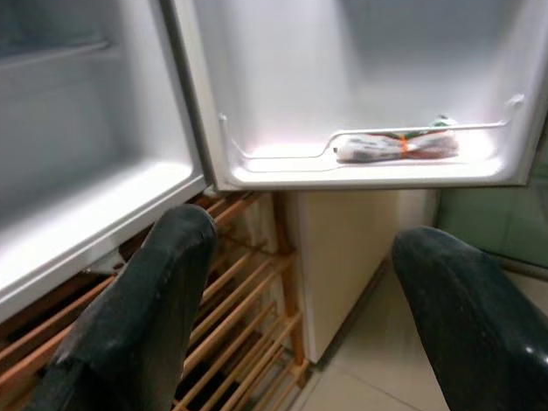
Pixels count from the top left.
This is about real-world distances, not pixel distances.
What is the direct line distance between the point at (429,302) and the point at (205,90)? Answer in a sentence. Between the point at (429,302) and the point at (205,90), the distance is 39.2 centimeters.
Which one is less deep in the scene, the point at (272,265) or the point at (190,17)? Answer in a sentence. Of the point at (272,265) and the point at (190,17), the camera is closer to the point at (190,17).
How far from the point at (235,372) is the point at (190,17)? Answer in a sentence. The distance from the point at (190,17) to the point at (235,372) is 62.6 centimeters.
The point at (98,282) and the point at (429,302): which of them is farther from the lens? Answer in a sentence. Of the two, the point at (98,282) and the point at (429,302), the farther is the point at (98,282).
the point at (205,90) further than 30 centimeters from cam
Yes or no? Yes.
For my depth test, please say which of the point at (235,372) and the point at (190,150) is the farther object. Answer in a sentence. Between the point at (235,372) and the point at (190,150), the one lying at greater depth is the point at (235,372).
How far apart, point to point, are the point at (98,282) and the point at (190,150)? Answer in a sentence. The point at (98,282) and the point at (190,150) are 20.6 centimeters apart.
